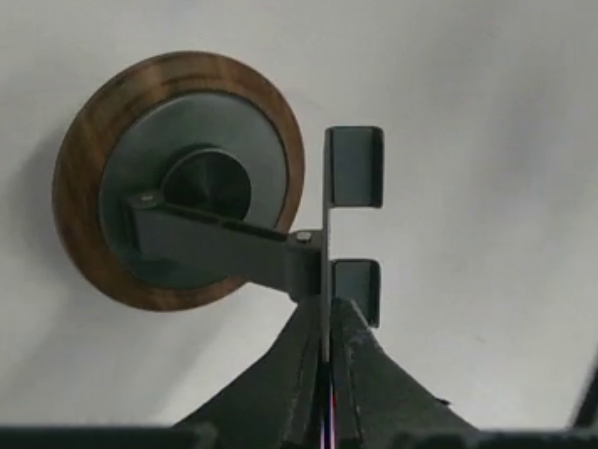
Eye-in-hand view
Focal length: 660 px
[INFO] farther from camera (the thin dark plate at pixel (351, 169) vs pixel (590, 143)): pixel (590, 143)
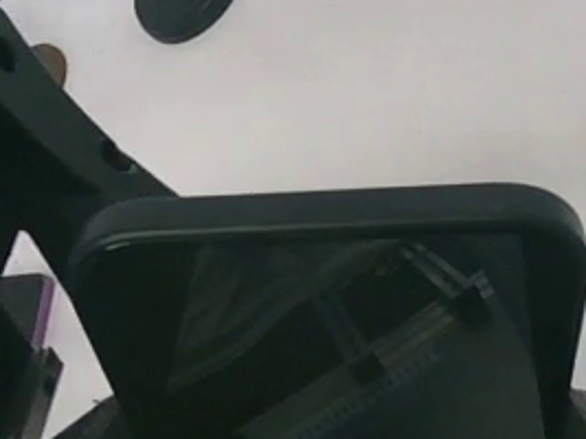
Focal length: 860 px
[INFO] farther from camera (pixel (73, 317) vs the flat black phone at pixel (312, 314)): pixel (73, 317)
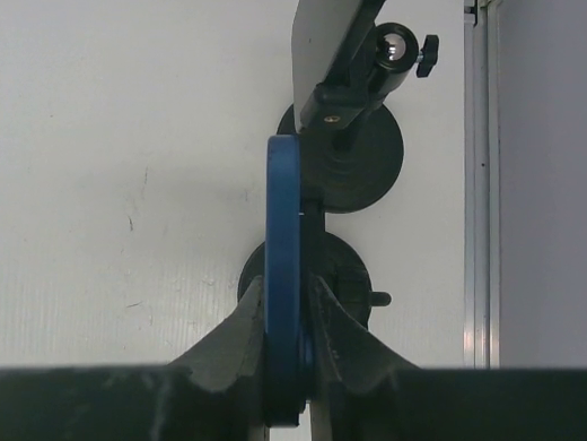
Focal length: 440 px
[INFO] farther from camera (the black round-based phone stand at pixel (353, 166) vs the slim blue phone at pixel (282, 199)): the black round-based phone stand
